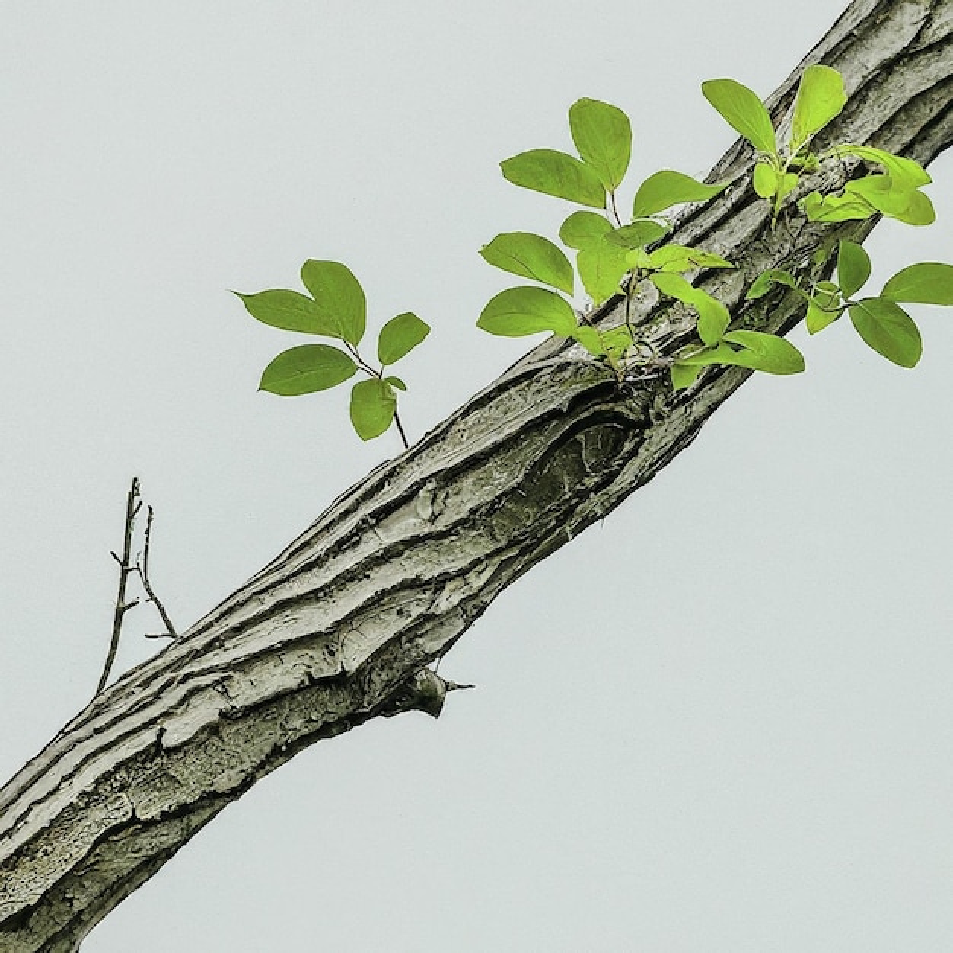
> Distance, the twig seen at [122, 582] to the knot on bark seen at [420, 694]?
16.7cm
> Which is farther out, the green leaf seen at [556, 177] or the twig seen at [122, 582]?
The twig
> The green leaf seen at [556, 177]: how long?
4.3cm
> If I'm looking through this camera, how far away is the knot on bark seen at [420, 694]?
86.5cm
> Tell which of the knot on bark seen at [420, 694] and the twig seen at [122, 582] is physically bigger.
The twig
